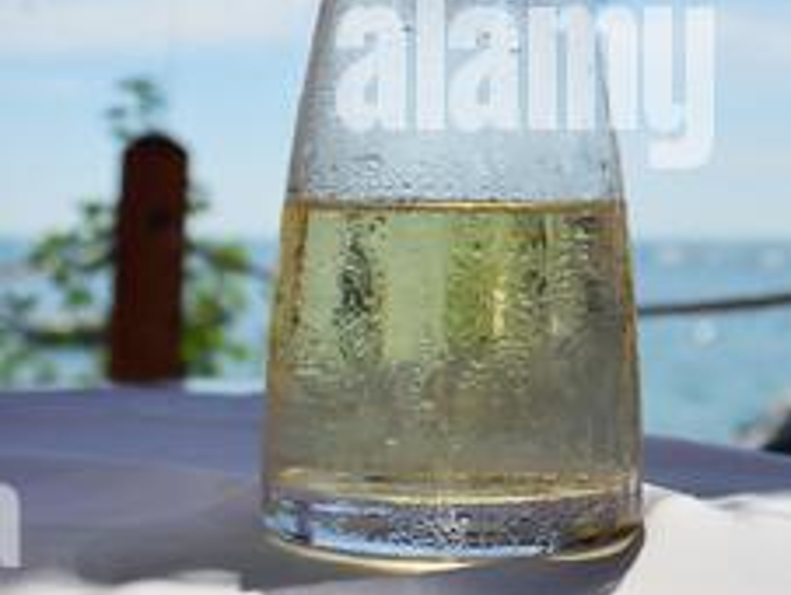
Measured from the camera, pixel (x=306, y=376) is 51.7 centimeters away.
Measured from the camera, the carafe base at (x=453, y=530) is 48.9 centimeters away.
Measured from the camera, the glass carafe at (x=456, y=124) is 52.1 centimeters away.
